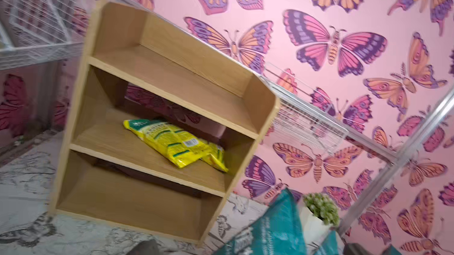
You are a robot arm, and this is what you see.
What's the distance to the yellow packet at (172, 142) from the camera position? It's about 44.0 centimetres away.
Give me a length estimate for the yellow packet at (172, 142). Around 16.4 centimetres, longest side.
